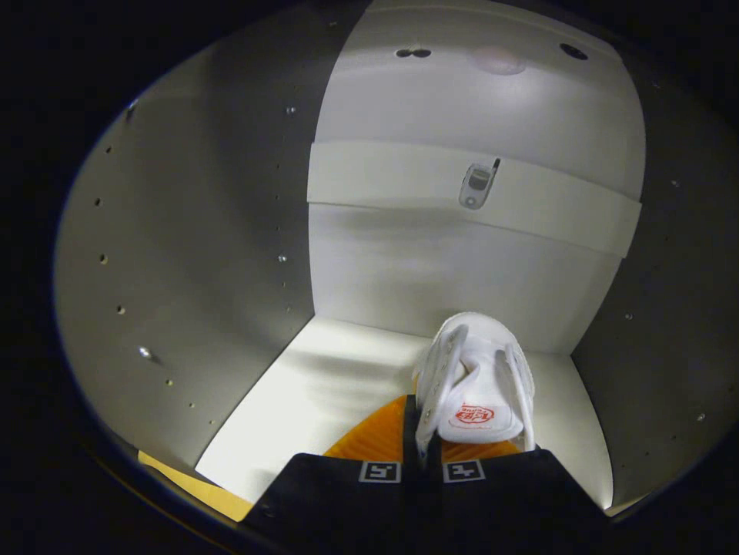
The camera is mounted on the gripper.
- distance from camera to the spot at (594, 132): 13 cm
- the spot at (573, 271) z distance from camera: 19 cm
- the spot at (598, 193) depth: 15 cm
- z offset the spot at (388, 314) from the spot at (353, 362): 5 cm
